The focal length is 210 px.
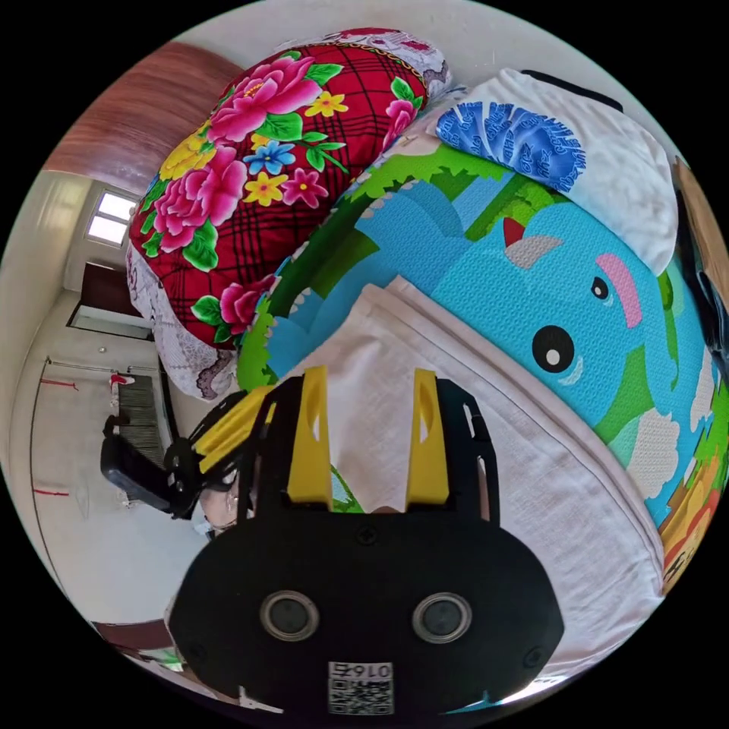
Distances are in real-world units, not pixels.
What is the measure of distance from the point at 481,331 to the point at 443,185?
21.3 cm

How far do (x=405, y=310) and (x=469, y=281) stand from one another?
76 millimetres

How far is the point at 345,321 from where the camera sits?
25.0 centimetres

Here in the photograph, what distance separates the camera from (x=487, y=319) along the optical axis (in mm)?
186

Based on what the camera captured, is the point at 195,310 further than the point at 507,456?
Yes

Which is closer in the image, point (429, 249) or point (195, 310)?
point (429, 249)

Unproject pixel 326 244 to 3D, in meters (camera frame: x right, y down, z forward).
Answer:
(-0.062, -0.188, 0.284)

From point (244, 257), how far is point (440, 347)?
11.65 inches

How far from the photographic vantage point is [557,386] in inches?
5.92

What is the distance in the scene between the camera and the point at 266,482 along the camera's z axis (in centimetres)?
6.1

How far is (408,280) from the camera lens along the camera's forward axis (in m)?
0.226

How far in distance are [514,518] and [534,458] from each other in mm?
66

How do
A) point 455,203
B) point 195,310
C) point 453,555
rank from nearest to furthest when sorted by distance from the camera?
point 453,555, point 455,203, point 195,310

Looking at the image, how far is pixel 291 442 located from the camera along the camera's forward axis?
7.5 cm

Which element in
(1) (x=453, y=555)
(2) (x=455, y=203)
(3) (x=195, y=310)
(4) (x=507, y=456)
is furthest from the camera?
(3) (x=195, y=310)

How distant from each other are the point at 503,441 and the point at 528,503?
72 mm

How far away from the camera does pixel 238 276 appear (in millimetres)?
268

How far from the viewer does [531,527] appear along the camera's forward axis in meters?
0.140

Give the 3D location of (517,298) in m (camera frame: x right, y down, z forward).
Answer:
(0.148, -0.071, 0.174)

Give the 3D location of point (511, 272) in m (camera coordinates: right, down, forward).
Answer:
(0.148, -0.101, 0.177)

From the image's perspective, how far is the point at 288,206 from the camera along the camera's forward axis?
246mm

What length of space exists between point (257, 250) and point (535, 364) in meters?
0.374

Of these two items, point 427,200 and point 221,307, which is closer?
point 427,200
